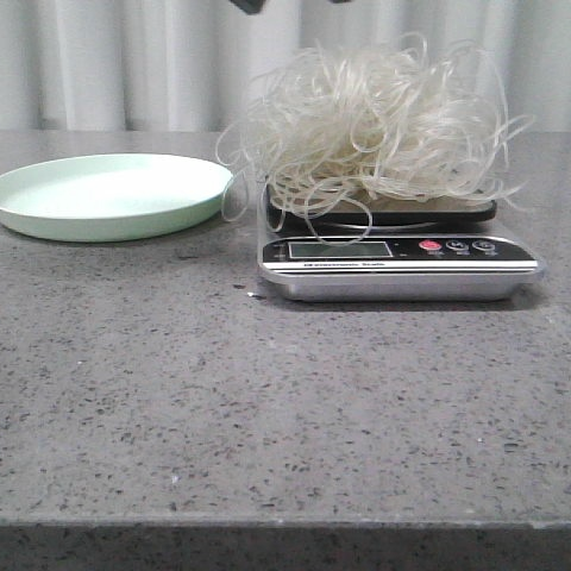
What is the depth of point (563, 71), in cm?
79.5
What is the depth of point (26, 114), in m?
0.78
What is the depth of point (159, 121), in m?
0.82
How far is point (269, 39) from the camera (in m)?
0.73
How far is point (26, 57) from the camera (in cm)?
76.2
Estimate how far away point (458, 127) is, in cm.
32.7
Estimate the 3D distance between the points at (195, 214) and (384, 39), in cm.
45.4
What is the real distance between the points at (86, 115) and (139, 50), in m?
0.12
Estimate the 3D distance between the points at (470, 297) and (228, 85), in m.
0.61
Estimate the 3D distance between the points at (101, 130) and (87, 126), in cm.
1.9
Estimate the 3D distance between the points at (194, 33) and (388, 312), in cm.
55.8
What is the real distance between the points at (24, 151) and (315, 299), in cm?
63.6
